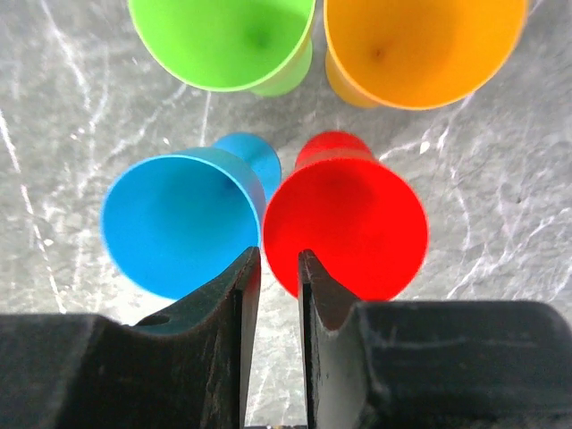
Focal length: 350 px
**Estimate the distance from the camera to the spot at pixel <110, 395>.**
approx. 3.7 centimeters

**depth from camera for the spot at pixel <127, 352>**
approx. 3.9 centimeters

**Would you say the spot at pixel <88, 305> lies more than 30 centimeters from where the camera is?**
yes

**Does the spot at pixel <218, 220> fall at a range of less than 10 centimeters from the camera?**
no

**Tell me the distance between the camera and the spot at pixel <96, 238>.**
approx. 36.9 centimeters

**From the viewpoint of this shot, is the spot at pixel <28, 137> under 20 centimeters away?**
no

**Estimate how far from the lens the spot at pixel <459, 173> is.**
approx. 32.5 centimeters

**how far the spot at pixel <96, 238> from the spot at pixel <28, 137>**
approx. 11.8 centimeters

